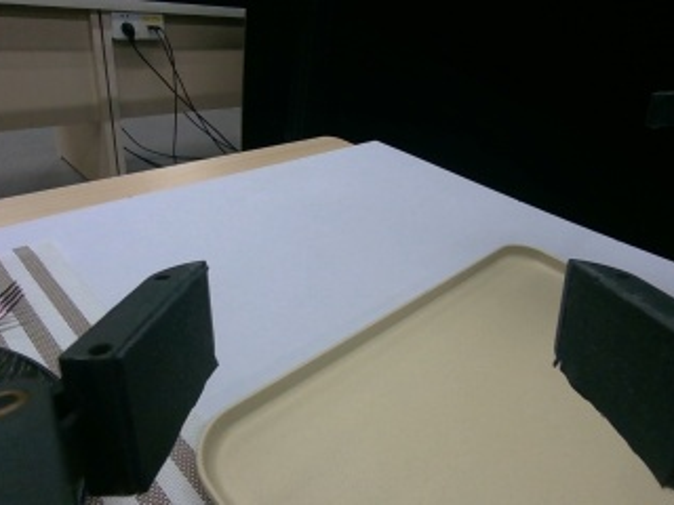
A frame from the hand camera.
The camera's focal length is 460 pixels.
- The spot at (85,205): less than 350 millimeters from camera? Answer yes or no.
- no
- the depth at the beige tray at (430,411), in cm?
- Roughly 29 centimeters.
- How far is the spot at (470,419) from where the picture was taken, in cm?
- 29 centimeters.
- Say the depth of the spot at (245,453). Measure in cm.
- Approximately 25 centimeters.
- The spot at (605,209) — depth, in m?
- The spot at (605,209) sits about 0.87 meters away.
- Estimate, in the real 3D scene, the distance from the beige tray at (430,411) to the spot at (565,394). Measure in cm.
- They're about 10 centimeters apart.
